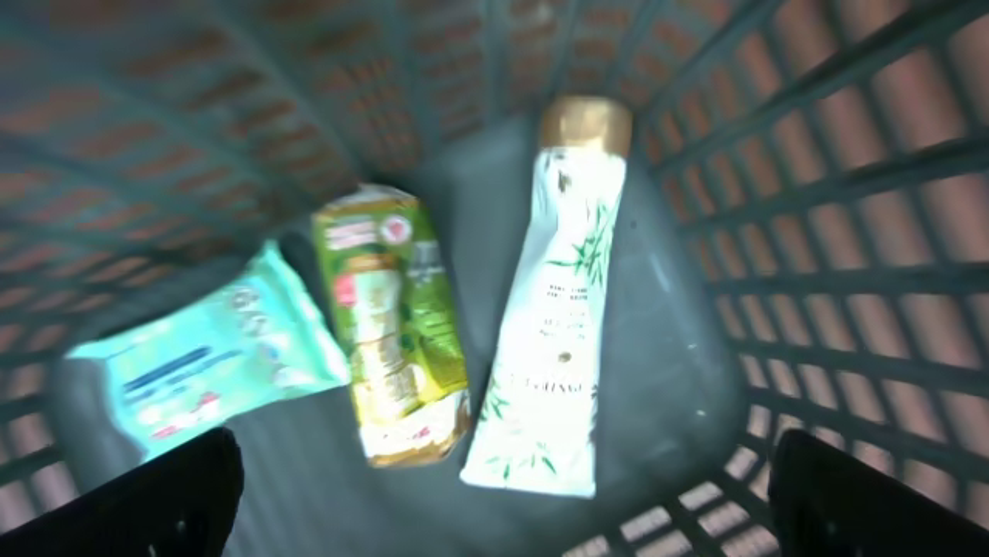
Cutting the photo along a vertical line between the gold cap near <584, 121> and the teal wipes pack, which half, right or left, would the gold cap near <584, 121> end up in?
Right.
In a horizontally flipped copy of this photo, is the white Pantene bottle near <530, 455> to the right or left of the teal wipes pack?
Left.
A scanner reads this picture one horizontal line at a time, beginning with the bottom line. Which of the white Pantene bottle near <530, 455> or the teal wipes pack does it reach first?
The white Pantene bottle.
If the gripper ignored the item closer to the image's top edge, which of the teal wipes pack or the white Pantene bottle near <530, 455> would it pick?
The white Pantene bottle.
